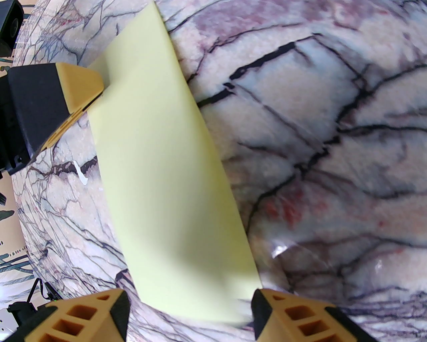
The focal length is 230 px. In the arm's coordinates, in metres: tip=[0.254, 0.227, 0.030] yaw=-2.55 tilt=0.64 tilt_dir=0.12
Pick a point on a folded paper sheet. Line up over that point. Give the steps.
Folded paper sheet: at (160, 167)
Where the gripper would land: (226, 256)
Error right in the picture ~ -0.044 m
Error up in the picture ~ 0.044 m
Picture right, in the arm's axes = (cos(yaw), sin(yaw)) = (cos(-2.55), sin(-2.55)) = (-0.830, -0.558)
Picture up, in the arm's axes = (-sin(yaw), cos(yaw)) = (0.558, -0.830)
Move = error right * picture right + error up * picture up = -0.044 * (-0.830, -0.558) + 0.044 * (0.558, -0.830) = (0.061, -0.012) m
Goal = tip + move = (0.254, 0.227) + (0.061, -0.012) = (0.315, 0.215) m
Distance to move = sqrt(0.061**2 + (-0.012)**2) = 0.062 m
Already lined up (within 0.02 m)? 0.062 >= 0.02, so no
